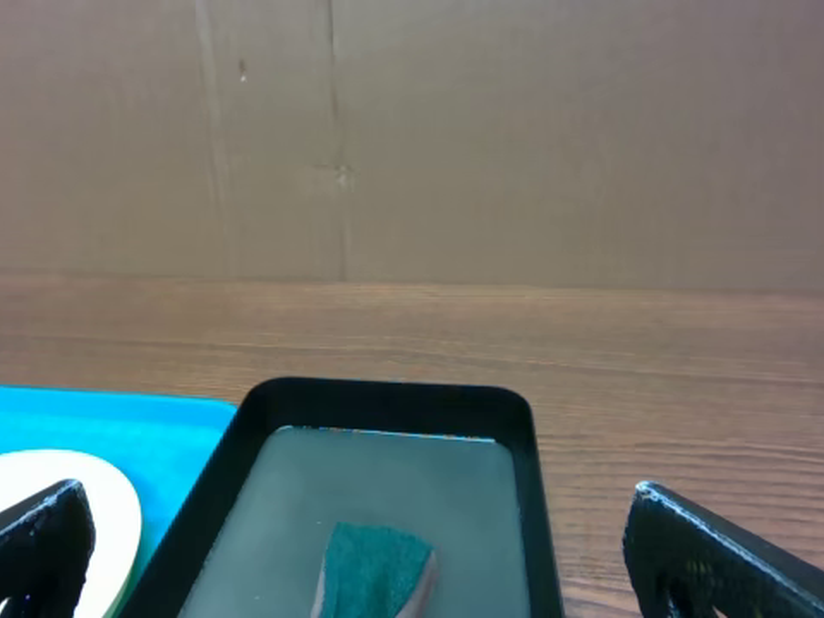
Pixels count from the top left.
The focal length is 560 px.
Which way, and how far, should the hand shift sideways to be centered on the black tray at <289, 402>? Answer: left 4.8cm
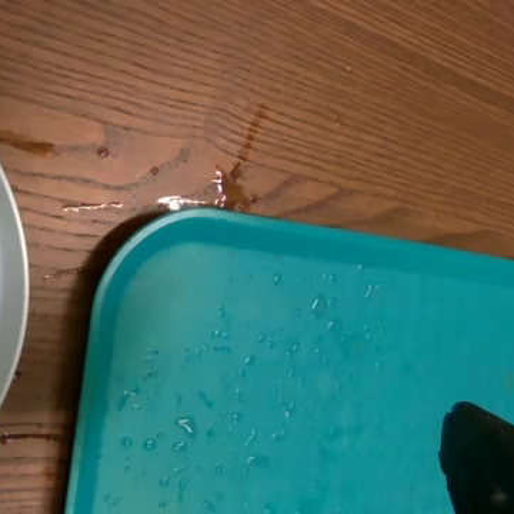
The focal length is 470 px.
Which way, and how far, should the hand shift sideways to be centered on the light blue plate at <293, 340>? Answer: right 4.0cm
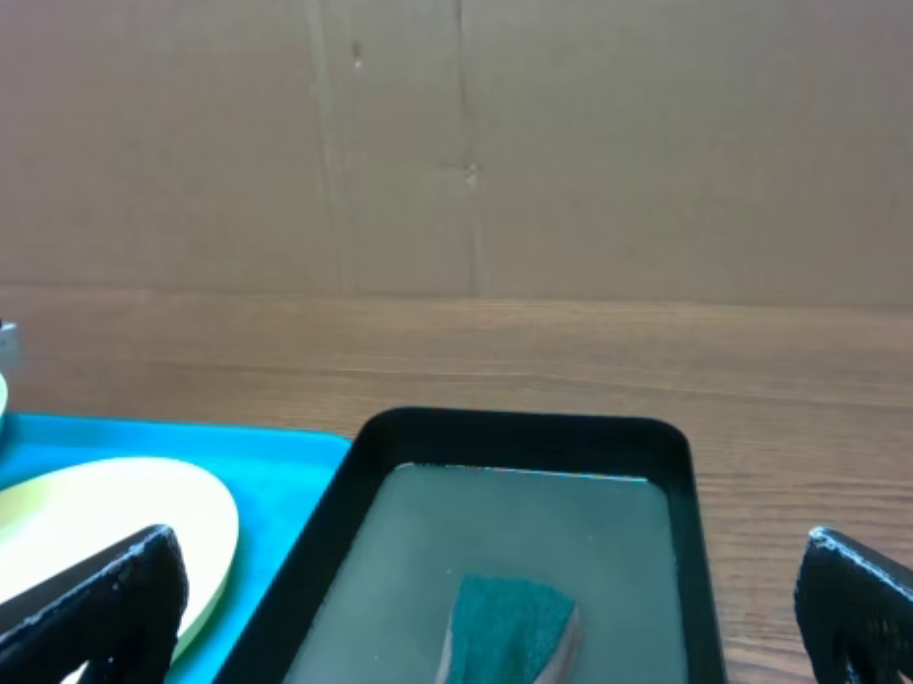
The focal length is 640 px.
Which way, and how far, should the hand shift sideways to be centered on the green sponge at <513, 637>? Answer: right 1.0cm
